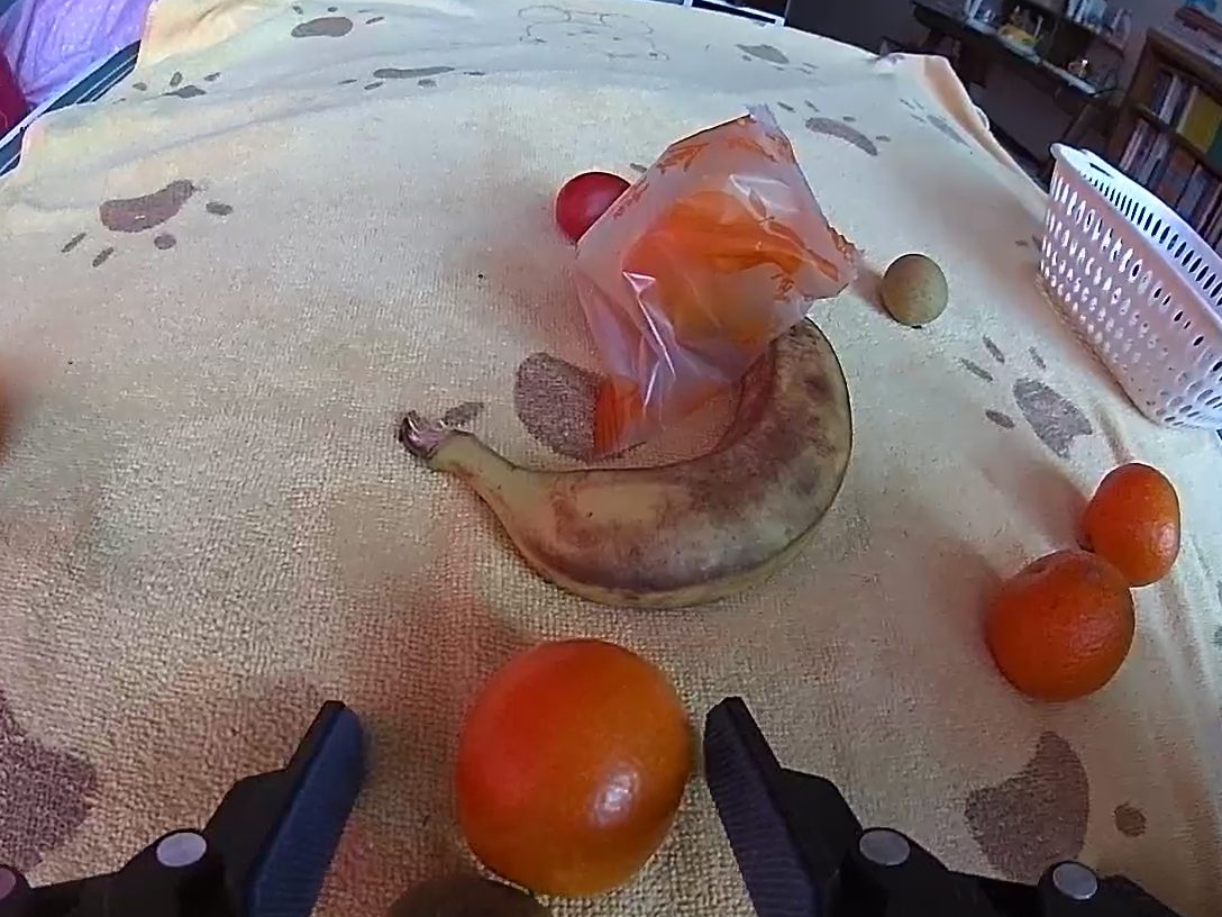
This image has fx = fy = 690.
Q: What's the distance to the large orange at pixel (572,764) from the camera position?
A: The large orange at pixel (572,764) sits about 9.3 centimetres away.
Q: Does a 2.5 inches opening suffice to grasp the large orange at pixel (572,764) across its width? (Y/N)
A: Y
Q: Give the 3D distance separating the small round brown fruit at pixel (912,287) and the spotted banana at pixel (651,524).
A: Roughly 16.8 centimetres.
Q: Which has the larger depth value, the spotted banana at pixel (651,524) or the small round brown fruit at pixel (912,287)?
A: It's the small round brown fruit.
